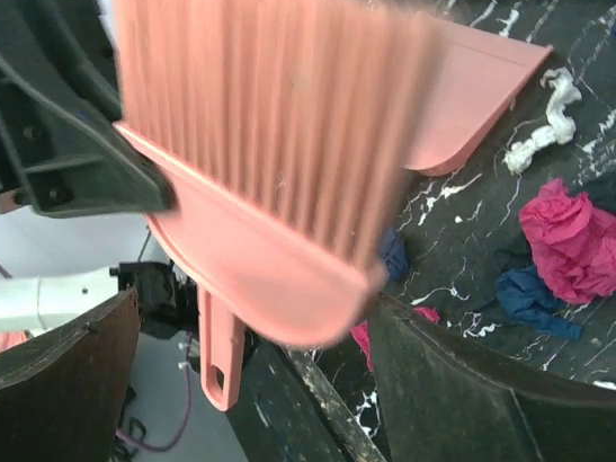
Input: Would a person facing the camera need to reach to their left to get the dustpan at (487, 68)?
A) yes
B) no
Output: A) yes
Input: Suppose a sheet of paper hides the photo's right half. Would most of the dustpan be hidden?
A) yes
B) no
Output: A) yes
